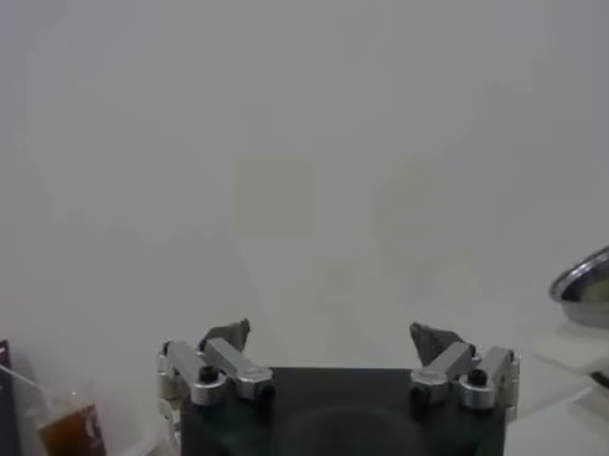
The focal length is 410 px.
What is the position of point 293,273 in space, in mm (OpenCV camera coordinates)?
(-18, 74, 671)

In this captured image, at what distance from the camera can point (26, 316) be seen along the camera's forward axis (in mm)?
724

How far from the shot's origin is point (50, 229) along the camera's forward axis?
72.5cm

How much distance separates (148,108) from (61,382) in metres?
0.50

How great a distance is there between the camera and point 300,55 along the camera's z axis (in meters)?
0.69

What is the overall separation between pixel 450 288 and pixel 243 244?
1.122 ft

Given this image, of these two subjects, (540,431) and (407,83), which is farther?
(407,83)

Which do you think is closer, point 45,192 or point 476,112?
point 476,112

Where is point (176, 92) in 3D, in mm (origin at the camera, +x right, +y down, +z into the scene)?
(-218, -231, 705)

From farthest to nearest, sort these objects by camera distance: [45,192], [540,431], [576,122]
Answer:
[45,192], [576,122], [540,431]

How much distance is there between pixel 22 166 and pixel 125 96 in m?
0.23

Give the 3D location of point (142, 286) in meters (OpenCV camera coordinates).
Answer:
(-0.277, 0.100, 0.700)

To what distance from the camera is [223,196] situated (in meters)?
0.69

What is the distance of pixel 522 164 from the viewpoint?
644 millimetres

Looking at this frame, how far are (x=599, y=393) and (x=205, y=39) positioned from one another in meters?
0.72

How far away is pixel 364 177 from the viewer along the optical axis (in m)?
0.67

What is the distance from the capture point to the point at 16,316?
0.73 meters

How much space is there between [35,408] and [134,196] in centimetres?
36.4

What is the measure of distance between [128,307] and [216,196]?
0.24 metres

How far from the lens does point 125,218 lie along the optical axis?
0.71 metres

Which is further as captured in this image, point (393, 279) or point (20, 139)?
point (20, 139)

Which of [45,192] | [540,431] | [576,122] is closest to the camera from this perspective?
[540,431]

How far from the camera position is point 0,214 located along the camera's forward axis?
737 millimetres
